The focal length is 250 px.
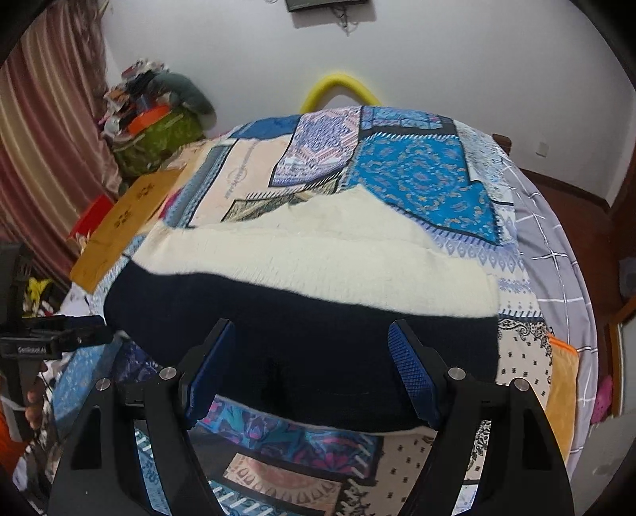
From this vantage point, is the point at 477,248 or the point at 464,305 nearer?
the point at 464,305

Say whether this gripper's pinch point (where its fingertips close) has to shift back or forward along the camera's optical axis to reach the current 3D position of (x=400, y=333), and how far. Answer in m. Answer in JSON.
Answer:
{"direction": "back", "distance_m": 0.031}

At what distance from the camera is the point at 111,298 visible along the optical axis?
243 mm

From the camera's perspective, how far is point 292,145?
0.54 meters

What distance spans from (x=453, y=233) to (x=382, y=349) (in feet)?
0.75

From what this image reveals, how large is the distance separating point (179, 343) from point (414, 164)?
46.8cm

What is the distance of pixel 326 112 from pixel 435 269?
545 mm

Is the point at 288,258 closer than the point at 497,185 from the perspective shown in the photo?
Yes

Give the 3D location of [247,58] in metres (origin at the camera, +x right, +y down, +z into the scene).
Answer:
(-0.365, -1.183, 1.016)

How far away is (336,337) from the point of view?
17.2cm

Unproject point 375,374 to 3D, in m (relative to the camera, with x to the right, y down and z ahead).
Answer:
(0.046, 0.079, 0.158)

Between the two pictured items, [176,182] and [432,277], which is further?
[176,182]

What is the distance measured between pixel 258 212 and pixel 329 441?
1.280 ft

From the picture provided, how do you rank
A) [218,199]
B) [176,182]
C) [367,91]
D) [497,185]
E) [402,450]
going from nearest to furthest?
[402,450], [497,185], [218,199], [176,182], [367,91]

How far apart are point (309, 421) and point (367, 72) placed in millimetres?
1405

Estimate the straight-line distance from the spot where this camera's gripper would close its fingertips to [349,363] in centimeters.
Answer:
5.5

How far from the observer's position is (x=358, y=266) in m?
0.20

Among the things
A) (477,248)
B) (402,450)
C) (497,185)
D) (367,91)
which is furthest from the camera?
(367,91)

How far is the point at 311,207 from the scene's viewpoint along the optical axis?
1.099 ft

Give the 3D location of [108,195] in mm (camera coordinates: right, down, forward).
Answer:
(-1428, -481, 1251)

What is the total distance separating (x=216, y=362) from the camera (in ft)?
0.28

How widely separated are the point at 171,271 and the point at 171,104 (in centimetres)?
154.4

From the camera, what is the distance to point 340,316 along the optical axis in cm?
18.0

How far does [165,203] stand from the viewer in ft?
1.85

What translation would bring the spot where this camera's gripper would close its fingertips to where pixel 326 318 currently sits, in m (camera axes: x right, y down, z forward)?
(0.011, 0.005, 0.050)

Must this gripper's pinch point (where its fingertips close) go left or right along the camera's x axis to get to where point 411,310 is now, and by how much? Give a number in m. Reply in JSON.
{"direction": "right", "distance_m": 0.079}

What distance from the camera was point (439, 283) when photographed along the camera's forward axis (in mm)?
190
